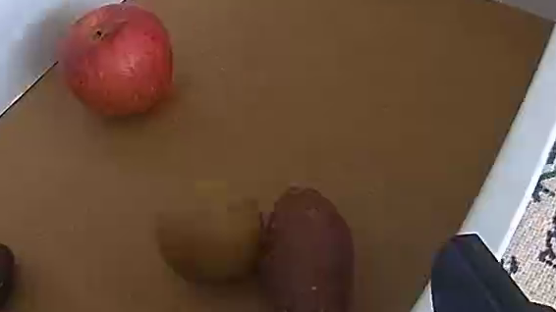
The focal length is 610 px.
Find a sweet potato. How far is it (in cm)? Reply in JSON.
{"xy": [307, 256], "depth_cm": 23.9}
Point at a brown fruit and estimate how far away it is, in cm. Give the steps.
Pixel: (209, 238)
Endpoints: (155, 231), (261, 231)
Apparent span = 261 - 155 = 106 px
True span ≈ 5.0 cm
Distance from the camera = focal length · true span / apparent span = 610 · 5.0 / 106 = 28.8 cm
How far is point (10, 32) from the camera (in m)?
0.37
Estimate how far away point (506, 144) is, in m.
0.18
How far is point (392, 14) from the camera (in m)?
0.37
